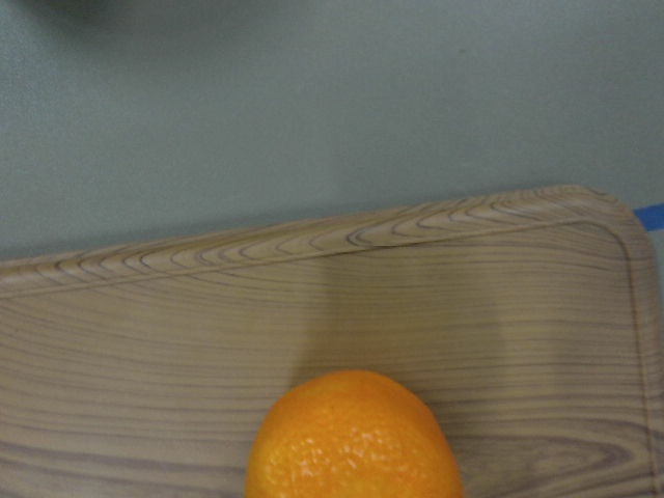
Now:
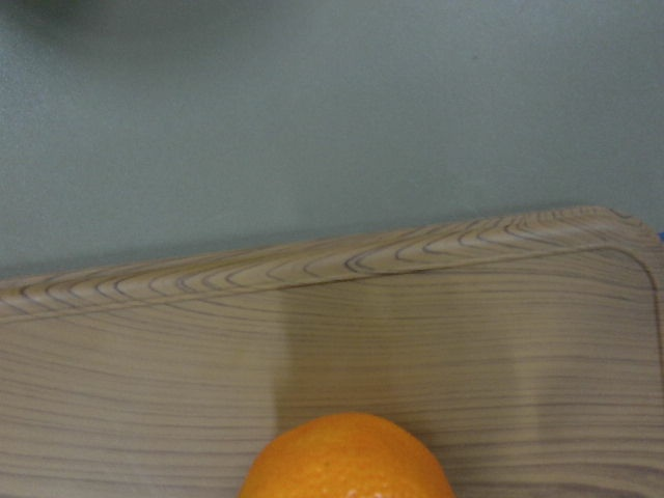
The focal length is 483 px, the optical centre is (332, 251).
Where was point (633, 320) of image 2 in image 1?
[608, 287]
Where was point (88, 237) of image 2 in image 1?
[114, 217]
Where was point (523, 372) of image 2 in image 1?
[508, 335]
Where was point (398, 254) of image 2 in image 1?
[394, 229]
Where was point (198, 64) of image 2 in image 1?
[212, 60]
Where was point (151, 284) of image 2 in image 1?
[173, 258]
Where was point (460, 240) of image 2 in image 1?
[449, 216]
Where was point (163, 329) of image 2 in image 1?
[183, 298]
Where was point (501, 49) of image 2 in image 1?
[488, 43]
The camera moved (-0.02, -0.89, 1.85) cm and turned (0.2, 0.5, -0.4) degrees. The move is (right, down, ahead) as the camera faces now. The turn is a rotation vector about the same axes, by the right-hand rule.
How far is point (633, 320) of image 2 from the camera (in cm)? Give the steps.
Same point in image 1: (608, 287)
Lens distortion: small
With the camera's turn undone = (608, 287) rotated by (-0.2, -0.5, 0.4) degrees = (602, 290)
Parallax in x = 602 - 633 = -31 px
Pixels from centre = 602 - 332 = 270 px
Depth = (focal length * move right - pixels from centre * move ahead) / parallax = (483 * (-0.02) - 270 * 1.85) / (-31) = (-9.66 - 499.5) / (-31) = -509.16 / (-31) = 16.4 cm
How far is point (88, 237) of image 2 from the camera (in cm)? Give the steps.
Same point in image 1: (114, 217)
Lens distortion: small
With the camera's turn undone = (114, 217) rotated by (-0.2, -0.5, 0.4) degrees = (109, 217)
Parallax in x = 109 - 88 = 21 px
Pixels from centre = 109 - 332 = -223 px
Depth = (focal length * move right - pixels from centre * move ahead) / parallax = (483 * (-0.02) - (-223) * 1.85) / 21 = (-9.66 - (-412.55)) / 21 = 402.89 / 21 = 19.2 cm
